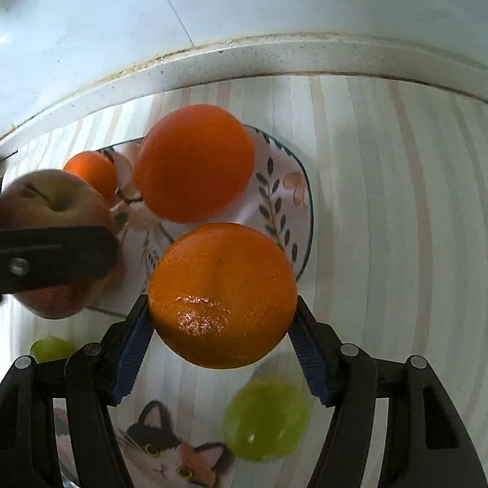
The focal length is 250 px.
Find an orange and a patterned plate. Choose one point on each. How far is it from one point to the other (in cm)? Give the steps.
Orange: at (222, 289), depth ≈ 8.6 cm
Patterned plate: at (274, 204), depth ≈ 17.9 cm
Offset across the image ≈ 5.6 cm
Depth offset = 17.9 - 8.6 = 9.3 cm
Distance = sqrt(offset across the image^2 + depth offset^2) = sqrt(5.6^2 + 9.3^2) = 10.9 cm
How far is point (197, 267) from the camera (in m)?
0.092
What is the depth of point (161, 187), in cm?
14.2
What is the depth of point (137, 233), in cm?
21.6
